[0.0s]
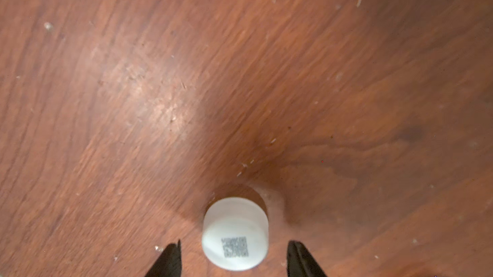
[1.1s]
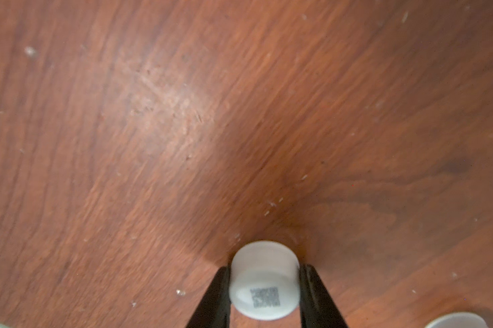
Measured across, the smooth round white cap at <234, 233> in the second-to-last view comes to 3 centimetres.
